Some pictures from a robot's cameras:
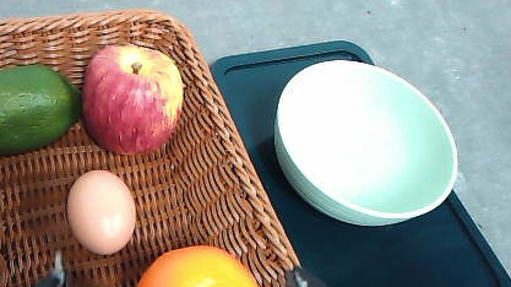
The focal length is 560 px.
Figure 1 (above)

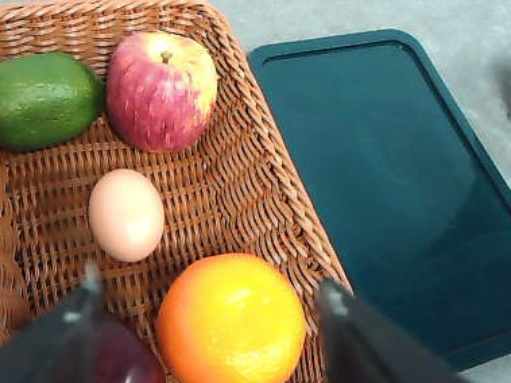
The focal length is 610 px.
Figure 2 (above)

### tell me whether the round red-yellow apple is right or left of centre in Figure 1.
left

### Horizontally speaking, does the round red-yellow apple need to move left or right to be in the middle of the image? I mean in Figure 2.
right

